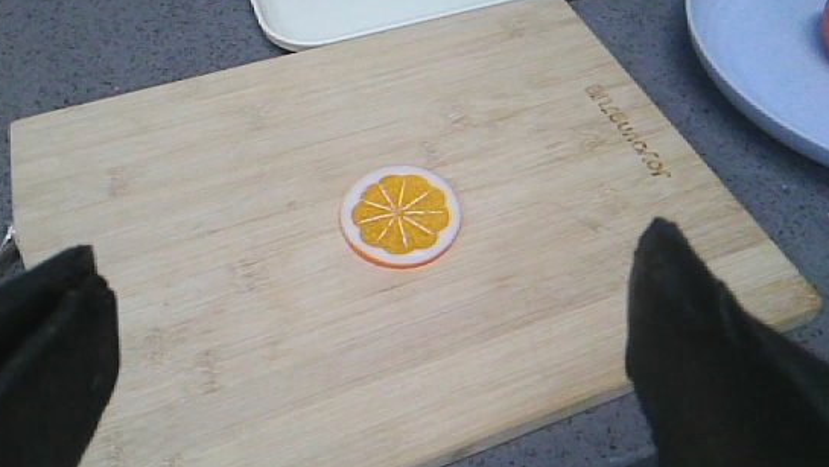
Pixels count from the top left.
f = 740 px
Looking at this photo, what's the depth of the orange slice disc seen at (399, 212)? 35.2 cm.
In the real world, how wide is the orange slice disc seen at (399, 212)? 5.6 cm.
